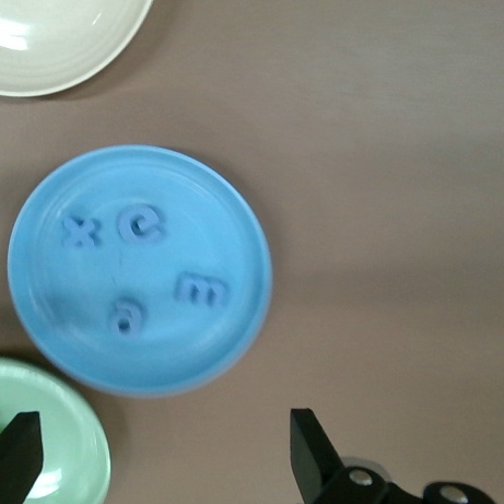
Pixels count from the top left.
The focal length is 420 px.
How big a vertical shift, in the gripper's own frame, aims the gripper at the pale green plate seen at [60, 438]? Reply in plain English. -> Looks like 4.9 in down.
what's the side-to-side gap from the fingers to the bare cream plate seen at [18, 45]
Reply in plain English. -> Around 4.4 in to the left.
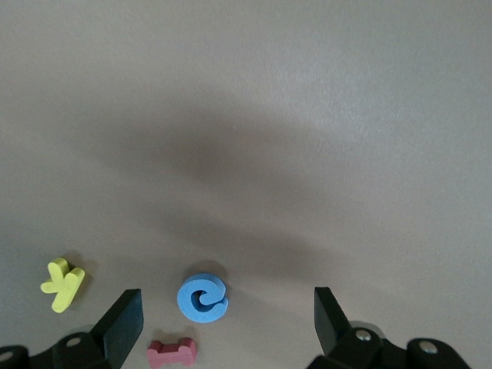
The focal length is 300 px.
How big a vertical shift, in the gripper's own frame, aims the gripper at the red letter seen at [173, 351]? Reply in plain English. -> Looks like 2.2 in down.
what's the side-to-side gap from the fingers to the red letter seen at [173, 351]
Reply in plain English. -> Around 1.5 in to the left.
